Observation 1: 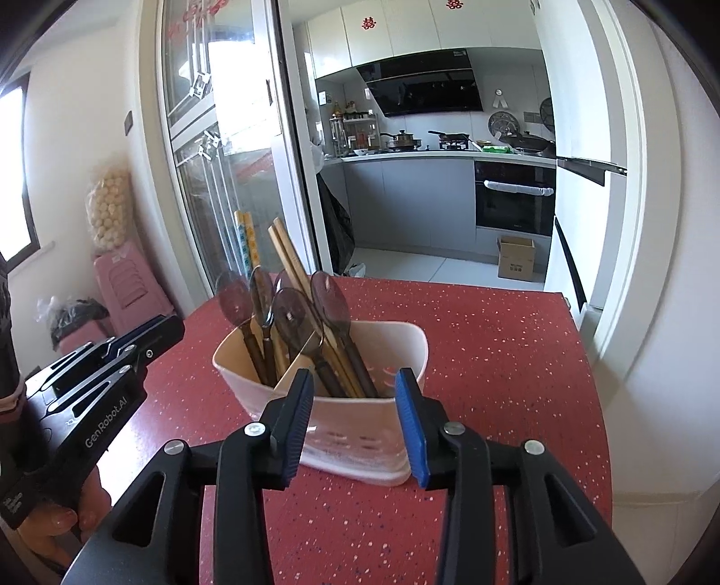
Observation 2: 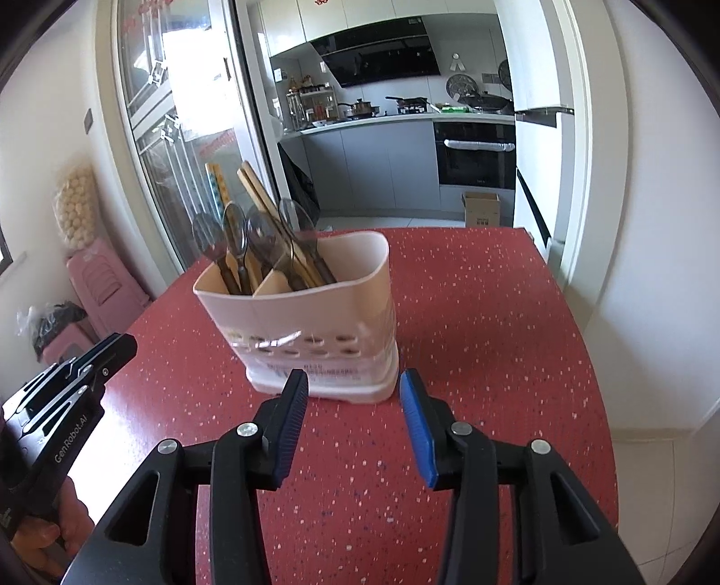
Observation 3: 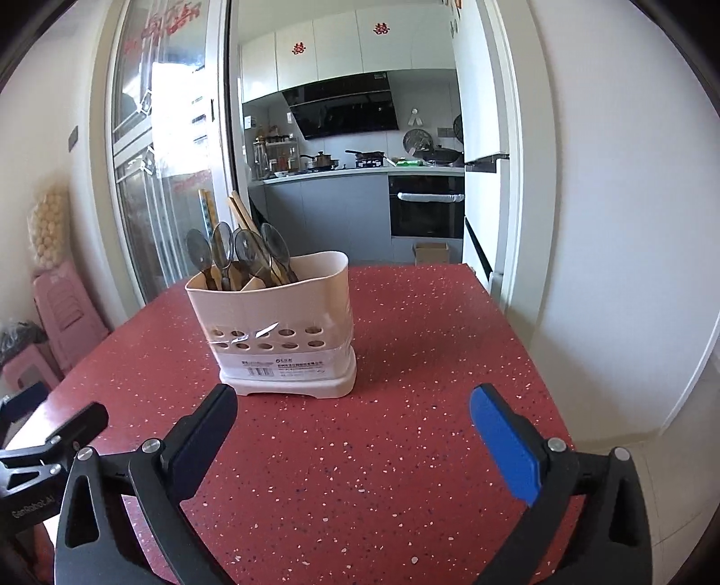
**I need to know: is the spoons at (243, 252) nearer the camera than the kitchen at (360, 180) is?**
Yep

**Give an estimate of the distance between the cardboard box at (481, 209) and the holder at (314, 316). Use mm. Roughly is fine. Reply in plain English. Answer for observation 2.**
Straight line: 1702 mm.

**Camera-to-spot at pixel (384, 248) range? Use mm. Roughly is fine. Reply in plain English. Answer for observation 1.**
I'd estimate 2220 mm.

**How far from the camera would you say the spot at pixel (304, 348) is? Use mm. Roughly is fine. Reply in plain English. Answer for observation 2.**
The spot at pixel (304, 348) sits about 211 mm away.

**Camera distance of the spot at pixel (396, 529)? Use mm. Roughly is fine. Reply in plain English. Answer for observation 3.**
148 mm from the camera.

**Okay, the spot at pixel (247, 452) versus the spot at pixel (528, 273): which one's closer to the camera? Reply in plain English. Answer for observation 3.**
It's the spot at pixel (247, 452).

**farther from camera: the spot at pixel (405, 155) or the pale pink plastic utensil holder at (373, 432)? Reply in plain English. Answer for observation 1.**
The spot at pixel (405, 155) is the farther one.

